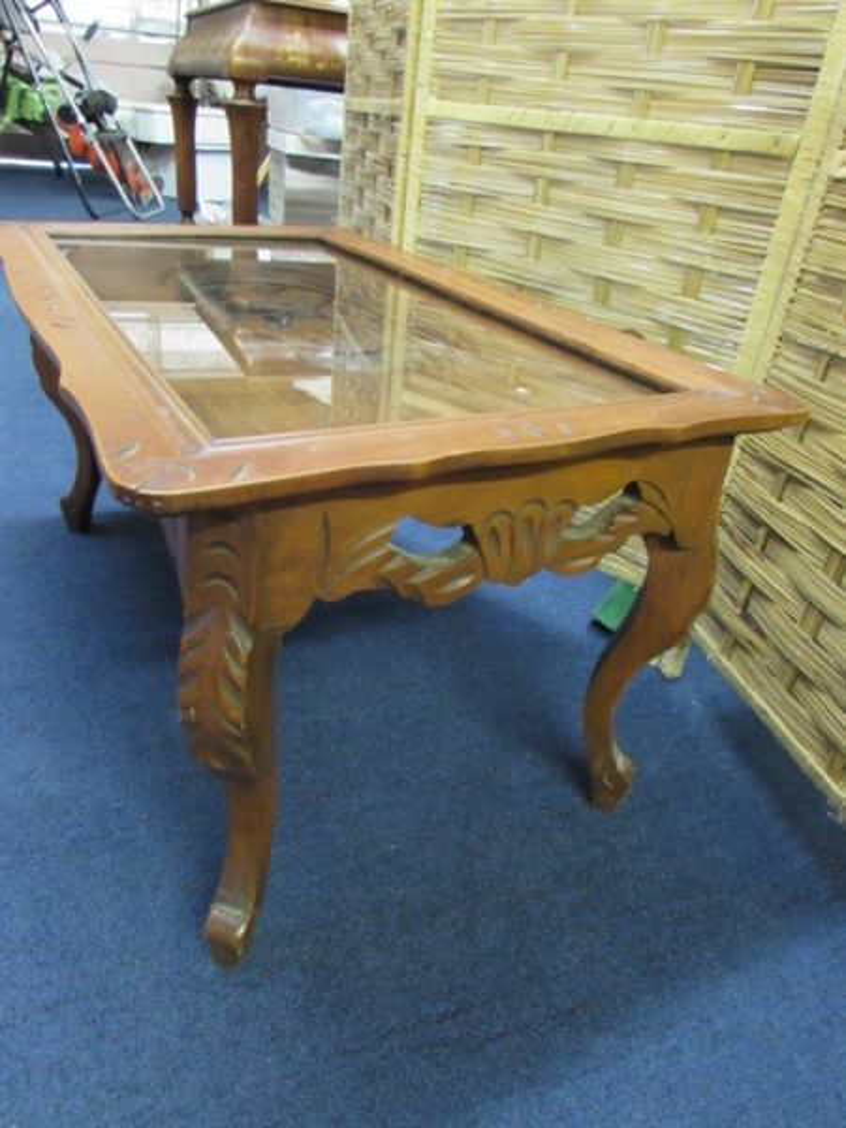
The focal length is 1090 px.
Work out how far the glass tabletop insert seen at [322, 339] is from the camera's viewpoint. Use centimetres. 113.9 centimetres
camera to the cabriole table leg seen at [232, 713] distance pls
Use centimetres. 85.9 centimetres
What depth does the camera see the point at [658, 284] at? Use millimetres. 1468 millimetres
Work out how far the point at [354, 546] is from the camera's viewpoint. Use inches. 33.1 inches
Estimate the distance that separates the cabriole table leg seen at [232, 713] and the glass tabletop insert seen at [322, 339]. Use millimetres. 453 millimetres
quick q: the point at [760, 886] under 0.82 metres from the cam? no
